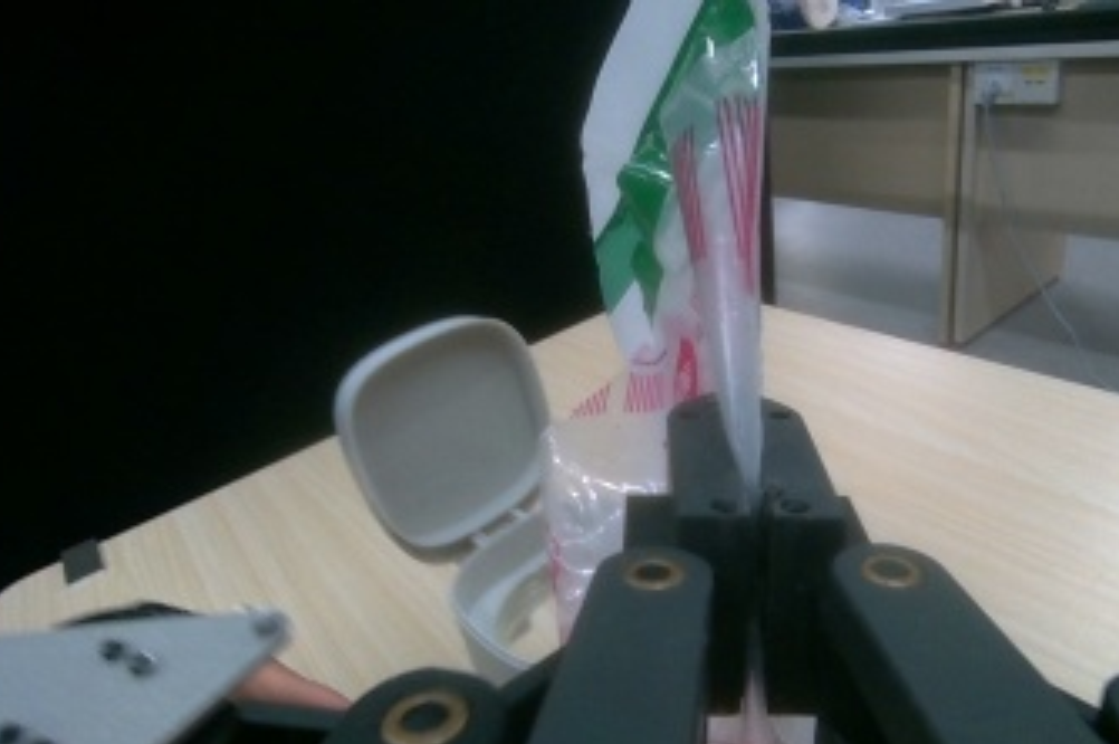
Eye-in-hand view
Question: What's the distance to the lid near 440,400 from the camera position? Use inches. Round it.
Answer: Roughly 10 in from the viewpoint.

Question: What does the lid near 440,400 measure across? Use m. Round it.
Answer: 0.07 m wide.

